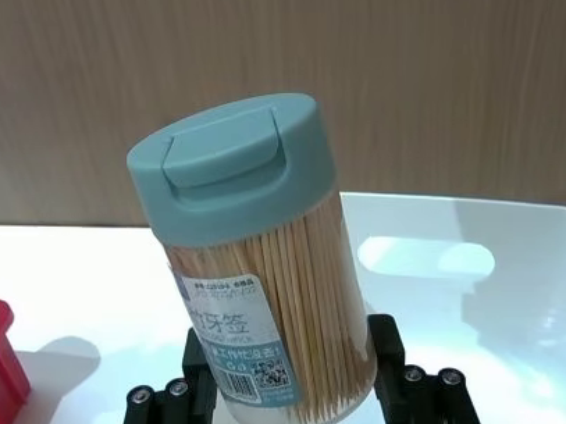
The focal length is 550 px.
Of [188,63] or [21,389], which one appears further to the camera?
[188,63]

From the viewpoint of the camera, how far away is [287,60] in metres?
0.392

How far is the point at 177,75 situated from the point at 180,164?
1.067 feet

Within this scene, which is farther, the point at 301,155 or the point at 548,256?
the point at 548,256

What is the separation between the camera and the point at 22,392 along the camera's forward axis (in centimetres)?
36.6

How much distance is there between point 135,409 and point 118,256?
362 millimetres

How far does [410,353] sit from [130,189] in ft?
0.897

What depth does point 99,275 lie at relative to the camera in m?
0.467

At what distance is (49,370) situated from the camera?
1.286 ft

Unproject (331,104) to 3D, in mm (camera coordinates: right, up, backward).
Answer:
(37, 81, -411)

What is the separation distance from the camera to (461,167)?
431mm

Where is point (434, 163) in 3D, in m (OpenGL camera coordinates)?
(0.120, 0.039, -0.431)

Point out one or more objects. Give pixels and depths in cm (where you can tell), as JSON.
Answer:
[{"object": "QR code", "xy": [278, 381], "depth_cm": 13.0}, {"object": "paper label", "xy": [244, 348], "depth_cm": 12.6}, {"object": "clear jar", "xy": [262, 280]}]

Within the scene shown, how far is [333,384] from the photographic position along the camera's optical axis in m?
0.135

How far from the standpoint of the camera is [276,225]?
0.112 meters

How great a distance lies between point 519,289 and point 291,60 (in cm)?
21.6

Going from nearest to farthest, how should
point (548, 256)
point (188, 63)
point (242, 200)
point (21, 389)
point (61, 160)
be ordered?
1. point (242, 200)
2. point (548, 256)
3. point (21, 389)
4. point (188, 63)
5. point (61, 160)

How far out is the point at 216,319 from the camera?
0.123 meters
